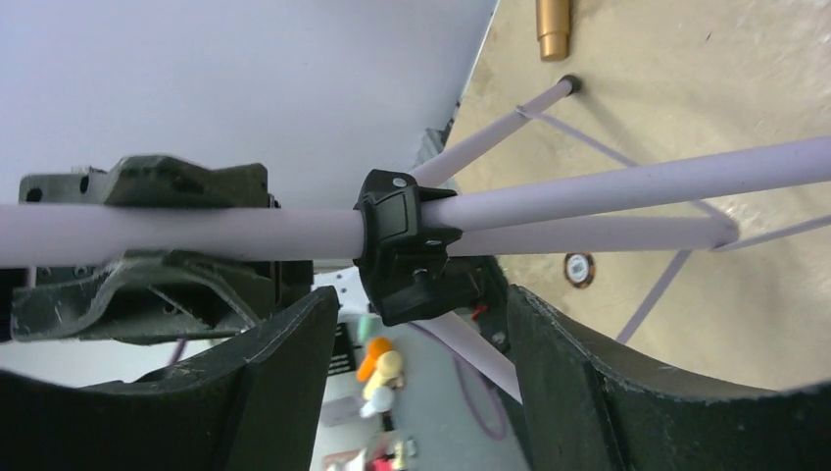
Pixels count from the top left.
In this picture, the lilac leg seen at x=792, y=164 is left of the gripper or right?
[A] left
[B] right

B

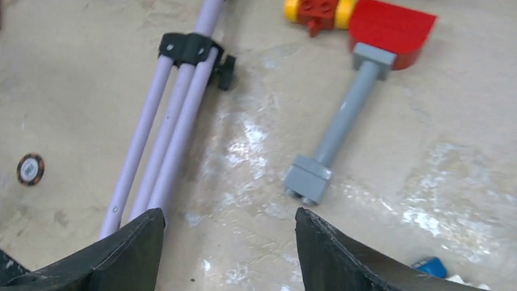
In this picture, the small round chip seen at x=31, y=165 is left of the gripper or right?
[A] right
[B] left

B

